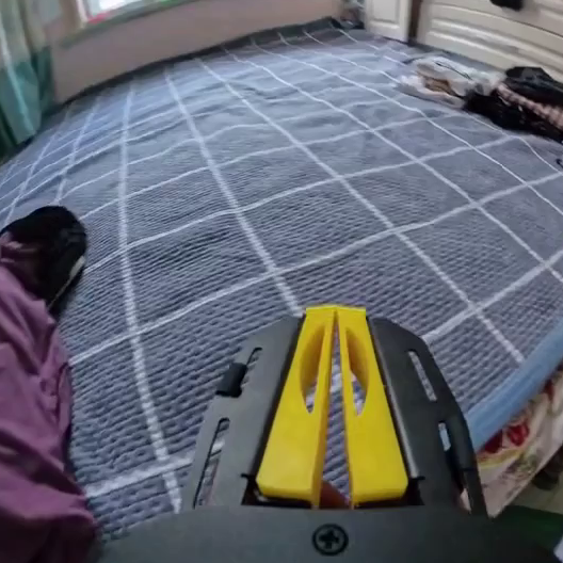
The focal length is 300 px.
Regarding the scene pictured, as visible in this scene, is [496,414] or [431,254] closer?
[496,414]

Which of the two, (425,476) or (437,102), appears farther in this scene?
(437,102)

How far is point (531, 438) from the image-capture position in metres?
0.20

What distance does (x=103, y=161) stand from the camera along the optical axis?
653 mm

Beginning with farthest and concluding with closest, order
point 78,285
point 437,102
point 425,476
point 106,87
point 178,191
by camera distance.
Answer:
1. point 106,87
2. point 437,102
3. point 178,191
4. point 78,285
5. point 425,476

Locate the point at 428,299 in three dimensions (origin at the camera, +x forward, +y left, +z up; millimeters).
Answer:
(309, -164, -18)

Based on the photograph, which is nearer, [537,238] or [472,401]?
[472,401]

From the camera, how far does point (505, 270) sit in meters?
0.32

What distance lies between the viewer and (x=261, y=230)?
415mm

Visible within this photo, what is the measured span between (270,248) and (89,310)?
0.25 m

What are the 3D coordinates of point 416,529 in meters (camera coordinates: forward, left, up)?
(0.040, -0.023, -0.046)

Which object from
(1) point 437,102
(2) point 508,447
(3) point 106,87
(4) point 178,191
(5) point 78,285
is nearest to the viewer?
(2) point 508,447

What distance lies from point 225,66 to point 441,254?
4.400 ft

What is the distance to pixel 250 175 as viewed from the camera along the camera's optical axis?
516mm

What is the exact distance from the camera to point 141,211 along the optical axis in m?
0.48

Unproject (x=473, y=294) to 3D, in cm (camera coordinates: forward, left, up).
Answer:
(30.6, -22.5, -1.2)

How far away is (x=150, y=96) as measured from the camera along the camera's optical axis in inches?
40.04

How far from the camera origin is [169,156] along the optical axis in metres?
0.60

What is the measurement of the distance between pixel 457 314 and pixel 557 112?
0.83 m

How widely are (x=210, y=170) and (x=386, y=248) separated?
0.36 meters

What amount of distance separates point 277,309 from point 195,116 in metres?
0.69

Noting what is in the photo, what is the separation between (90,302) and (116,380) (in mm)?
136

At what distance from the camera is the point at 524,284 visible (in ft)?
1.00
